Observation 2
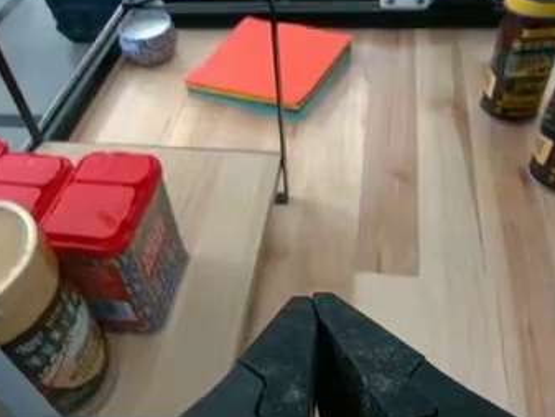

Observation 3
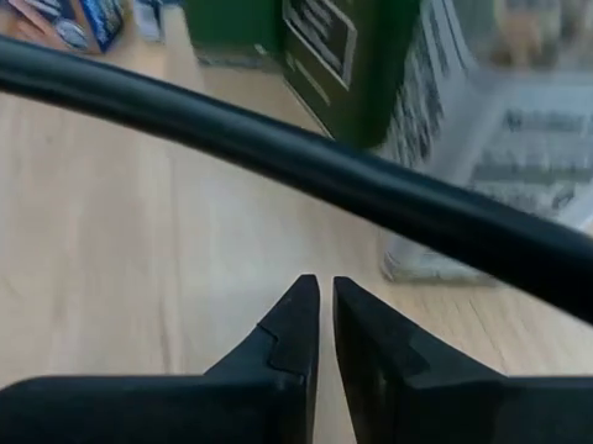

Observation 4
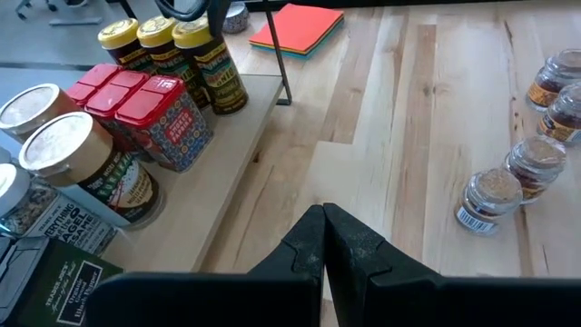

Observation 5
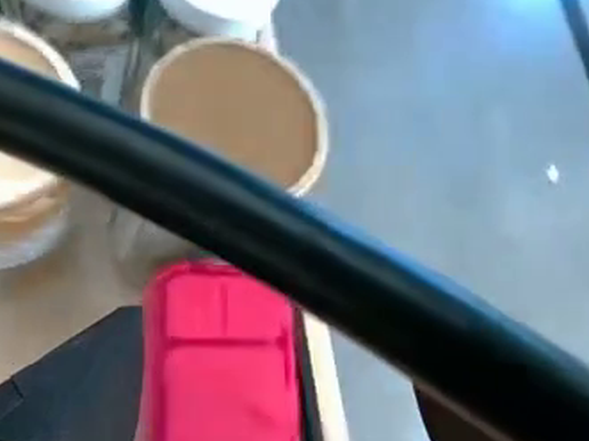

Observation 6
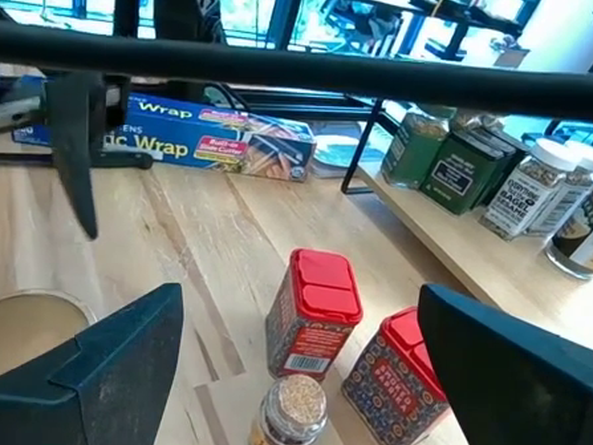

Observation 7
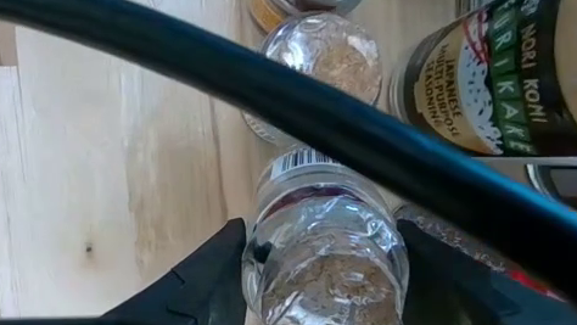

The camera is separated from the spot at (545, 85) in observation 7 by 0.099 m.
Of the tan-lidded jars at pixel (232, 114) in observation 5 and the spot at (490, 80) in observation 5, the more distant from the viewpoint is the spot at (490, 80) in observation 5.
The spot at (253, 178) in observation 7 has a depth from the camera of 0.212 m.
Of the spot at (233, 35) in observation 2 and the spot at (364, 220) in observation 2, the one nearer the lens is the spot at (364, 220) in observation 2.
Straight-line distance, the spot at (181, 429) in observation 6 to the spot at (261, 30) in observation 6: 3.178 m.
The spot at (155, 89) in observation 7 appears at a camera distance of 0.200 m.
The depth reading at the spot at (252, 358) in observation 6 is 0.333 m.
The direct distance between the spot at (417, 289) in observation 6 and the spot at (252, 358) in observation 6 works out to 0.208 m.
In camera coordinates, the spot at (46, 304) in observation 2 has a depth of 0.210 m.
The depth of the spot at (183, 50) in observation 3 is 0.184 m.
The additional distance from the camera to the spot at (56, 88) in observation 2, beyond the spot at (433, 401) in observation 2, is 1.976 m.
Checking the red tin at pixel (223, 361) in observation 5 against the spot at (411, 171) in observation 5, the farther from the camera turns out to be the spot at (411, 171) in observation 5.
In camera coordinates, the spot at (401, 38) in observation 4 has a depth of 0.467 m.
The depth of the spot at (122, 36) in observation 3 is 0.266 m.
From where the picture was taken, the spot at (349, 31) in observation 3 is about 0.115 m away.
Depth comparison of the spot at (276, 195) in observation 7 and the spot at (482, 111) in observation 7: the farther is the spot at (482, 111) in observation 7.
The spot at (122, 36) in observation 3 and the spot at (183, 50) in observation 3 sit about 0.113 m from each other.
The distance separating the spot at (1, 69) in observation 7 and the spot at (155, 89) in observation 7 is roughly 0.070 m.
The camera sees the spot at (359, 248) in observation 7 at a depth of 0.079 m.
